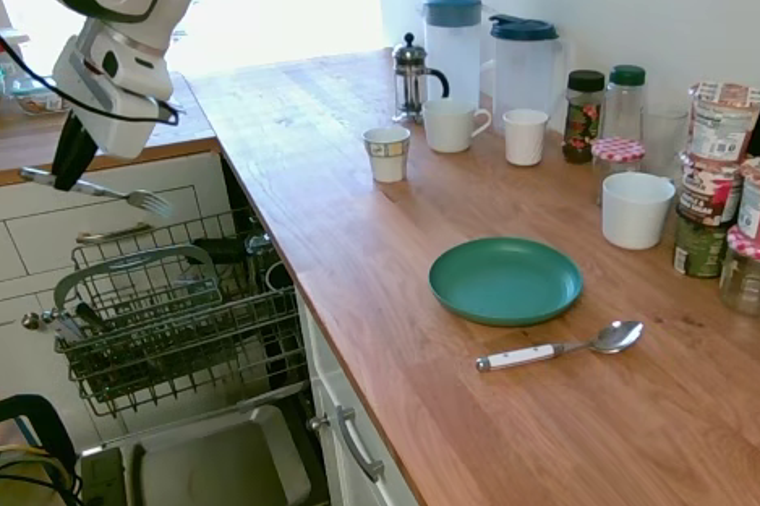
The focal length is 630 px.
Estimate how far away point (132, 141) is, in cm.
73.3
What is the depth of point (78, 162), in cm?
79.1
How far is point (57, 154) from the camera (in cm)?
79.7
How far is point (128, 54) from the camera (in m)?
0.722
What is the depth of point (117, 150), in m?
0.727
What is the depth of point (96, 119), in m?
0.738
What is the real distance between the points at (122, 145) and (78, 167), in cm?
11.6
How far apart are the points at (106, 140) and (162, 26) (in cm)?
14.8
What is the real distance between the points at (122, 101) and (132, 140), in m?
0.046
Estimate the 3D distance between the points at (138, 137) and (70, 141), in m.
0.118
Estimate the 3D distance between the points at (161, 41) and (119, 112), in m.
0.106
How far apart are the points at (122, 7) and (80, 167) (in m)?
0.234
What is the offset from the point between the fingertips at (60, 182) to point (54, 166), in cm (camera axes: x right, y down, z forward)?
-0.2, -1.9, -1.0
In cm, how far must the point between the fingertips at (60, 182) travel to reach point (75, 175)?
2.5
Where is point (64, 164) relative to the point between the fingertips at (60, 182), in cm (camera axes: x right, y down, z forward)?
1.9, -1.8, -2.4
